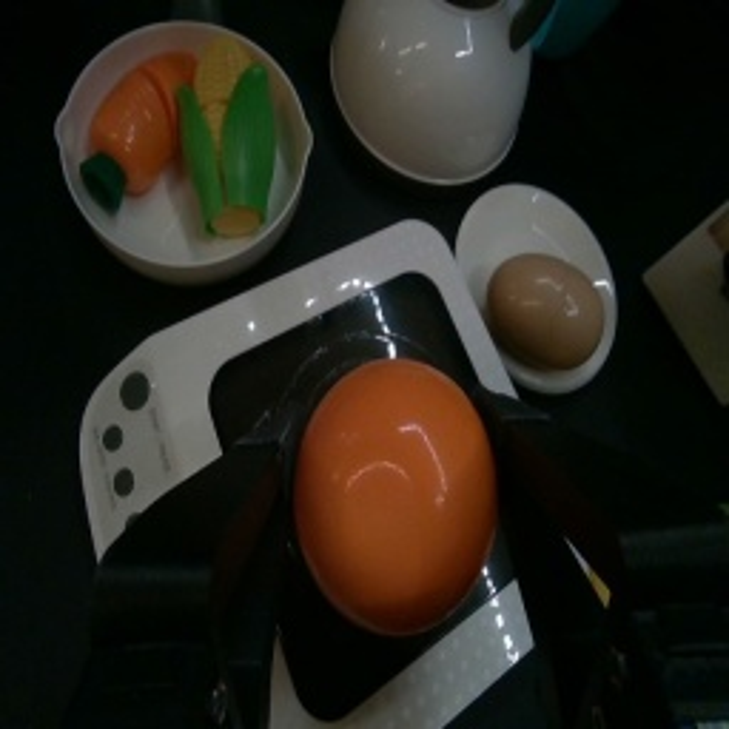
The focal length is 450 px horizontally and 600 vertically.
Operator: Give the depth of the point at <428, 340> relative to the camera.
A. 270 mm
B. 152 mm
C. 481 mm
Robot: A
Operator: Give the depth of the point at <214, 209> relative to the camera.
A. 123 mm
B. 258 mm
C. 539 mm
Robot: B
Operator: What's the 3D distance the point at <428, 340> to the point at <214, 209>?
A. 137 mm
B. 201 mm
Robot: A
